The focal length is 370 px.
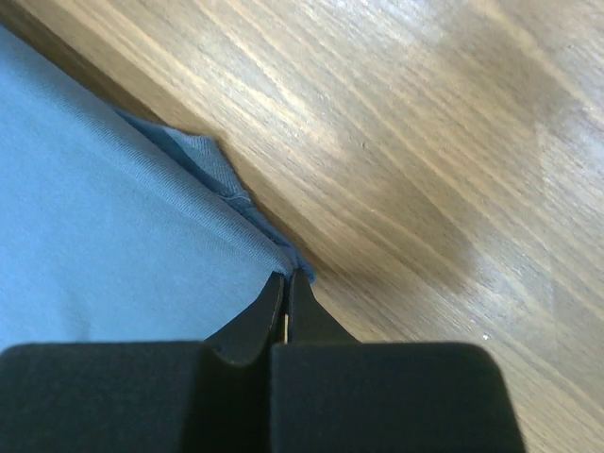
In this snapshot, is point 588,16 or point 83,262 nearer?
point 588,16

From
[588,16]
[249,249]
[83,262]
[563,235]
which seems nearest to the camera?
[588,16]

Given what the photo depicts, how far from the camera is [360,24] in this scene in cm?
11.2

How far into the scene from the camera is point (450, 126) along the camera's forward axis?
11.4cm

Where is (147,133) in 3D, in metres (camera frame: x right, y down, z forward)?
(-0.065, -0.040, 0.154)

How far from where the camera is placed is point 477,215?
121 mm

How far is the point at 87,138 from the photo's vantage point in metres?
0.152

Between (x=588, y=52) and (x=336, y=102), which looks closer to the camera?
(x=588, y=52)

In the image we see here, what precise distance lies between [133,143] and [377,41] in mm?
99

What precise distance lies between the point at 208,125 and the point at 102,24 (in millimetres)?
59

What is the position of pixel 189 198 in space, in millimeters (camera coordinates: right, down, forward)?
(-46, -12, 148)

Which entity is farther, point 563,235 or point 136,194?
point 136,194

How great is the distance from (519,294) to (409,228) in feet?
0.142

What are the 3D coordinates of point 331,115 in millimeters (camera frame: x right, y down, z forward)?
(9, -39, 126)

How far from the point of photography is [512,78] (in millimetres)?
102

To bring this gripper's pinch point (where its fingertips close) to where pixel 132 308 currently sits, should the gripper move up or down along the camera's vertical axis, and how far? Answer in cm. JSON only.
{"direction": "down", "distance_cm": 2.1}

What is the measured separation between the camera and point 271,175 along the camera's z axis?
0.476ft

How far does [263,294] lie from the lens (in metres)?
0.116

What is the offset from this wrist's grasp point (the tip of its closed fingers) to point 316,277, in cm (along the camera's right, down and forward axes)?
(1.0, 0.1, 0.8)

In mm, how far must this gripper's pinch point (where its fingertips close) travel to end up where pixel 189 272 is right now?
50

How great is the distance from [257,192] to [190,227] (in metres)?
0.033

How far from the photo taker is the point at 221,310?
171 millimetres

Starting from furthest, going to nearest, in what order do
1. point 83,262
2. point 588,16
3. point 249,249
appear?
point 83,262, point 249,249, point 588,16

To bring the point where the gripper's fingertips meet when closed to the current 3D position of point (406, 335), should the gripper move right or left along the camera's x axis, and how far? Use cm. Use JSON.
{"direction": "right", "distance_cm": 4.7}

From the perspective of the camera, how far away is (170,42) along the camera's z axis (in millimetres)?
139

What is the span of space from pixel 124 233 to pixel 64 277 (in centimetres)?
5.8

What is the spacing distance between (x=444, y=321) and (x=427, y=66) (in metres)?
0.091
